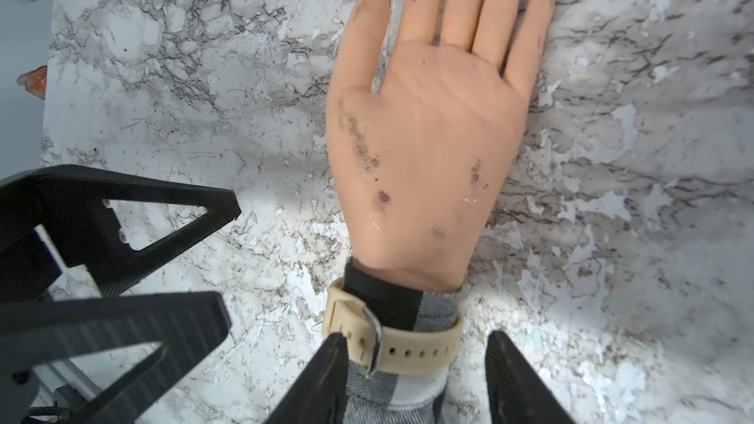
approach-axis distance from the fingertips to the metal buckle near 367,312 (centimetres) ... 1.4
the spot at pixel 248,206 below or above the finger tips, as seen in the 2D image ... above
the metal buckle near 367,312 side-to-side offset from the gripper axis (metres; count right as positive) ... -0.016
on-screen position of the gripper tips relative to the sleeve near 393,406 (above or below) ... above
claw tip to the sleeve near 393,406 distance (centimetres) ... 2.9
